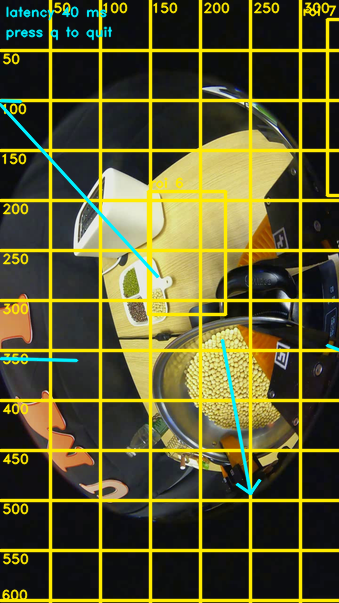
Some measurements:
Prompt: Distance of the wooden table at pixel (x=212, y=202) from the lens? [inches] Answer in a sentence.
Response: It's roughly 8.2 in from the lens.

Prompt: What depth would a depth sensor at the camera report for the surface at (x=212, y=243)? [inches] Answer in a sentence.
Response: It's roughly 8.9 in from the lens.

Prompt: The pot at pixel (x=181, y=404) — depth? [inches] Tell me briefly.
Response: 7.8 in from the camera.

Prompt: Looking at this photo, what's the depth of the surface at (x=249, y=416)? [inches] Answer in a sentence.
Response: The surface at (x=249, y=416) sits about 5.8 in away.

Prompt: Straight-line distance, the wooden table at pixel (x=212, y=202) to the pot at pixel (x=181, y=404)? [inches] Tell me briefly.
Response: Around 13.2 in, point to point.

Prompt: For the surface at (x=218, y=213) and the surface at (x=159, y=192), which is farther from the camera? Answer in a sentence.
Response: It would be the surface at (x=159, y=192).

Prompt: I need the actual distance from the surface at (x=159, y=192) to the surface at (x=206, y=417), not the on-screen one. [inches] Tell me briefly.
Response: Somewhere around 17.6 in.

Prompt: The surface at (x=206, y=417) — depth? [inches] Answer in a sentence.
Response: I'd estimate 7.7 in.

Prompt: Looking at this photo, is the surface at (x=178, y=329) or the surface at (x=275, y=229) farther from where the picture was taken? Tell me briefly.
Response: The surface at (x=178, y=329), I'd say.

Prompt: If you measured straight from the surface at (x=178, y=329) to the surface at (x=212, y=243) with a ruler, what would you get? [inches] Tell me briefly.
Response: Roughly 6.8 in.

